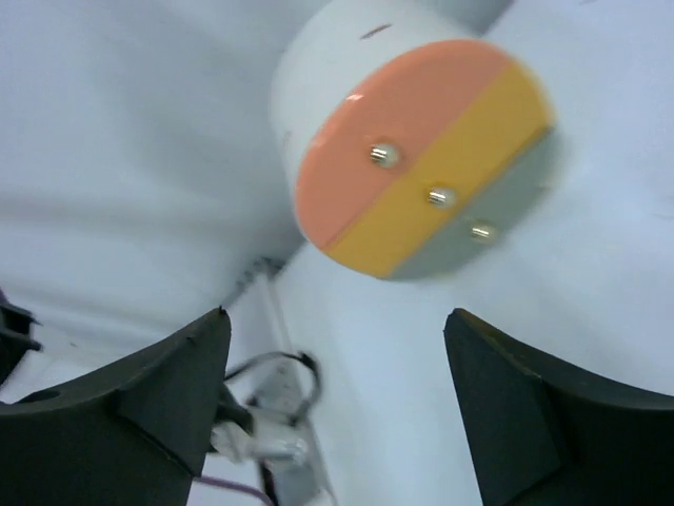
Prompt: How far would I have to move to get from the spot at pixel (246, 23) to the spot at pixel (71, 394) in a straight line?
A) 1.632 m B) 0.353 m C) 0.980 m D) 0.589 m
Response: D

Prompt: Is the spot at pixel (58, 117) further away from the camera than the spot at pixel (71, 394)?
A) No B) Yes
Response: B

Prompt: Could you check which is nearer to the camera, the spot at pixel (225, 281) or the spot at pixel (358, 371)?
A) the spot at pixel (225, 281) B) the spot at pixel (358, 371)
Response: B

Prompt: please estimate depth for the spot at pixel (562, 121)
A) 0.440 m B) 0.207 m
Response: A

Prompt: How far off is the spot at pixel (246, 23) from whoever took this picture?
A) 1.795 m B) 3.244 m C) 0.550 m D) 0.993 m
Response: C

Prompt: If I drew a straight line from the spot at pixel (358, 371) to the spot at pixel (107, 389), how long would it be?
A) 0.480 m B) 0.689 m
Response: A

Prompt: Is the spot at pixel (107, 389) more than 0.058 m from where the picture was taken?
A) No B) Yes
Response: B

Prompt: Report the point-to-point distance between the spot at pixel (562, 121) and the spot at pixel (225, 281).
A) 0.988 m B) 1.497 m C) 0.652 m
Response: C

